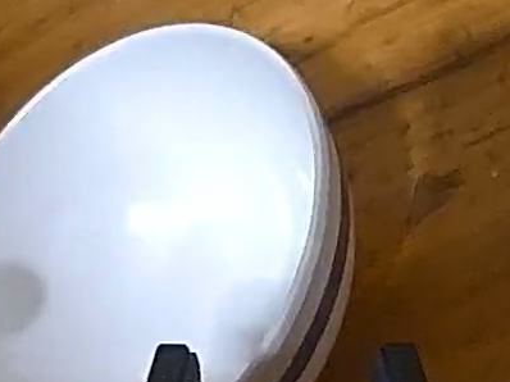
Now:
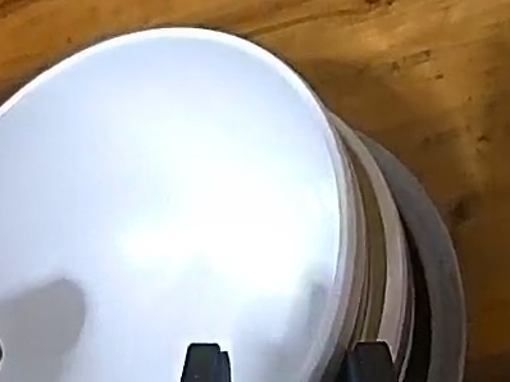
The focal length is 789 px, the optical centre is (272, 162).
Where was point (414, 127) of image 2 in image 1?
out of view
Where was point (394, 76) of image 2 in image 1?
out of view
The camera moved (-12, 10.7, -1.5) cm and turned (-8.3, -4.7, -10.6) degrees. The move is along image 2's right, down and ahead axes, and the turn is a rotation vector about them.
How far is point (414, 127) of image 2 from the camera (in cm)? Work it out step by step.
Same point in image 1: out of view, so can't triangulate
Depth by eye: about 22.9 cm
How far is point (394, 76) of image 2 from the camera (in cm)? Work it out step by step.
Same point in image 1: out of view, so can't triangulate
Depth by eye: about 24.2 cm
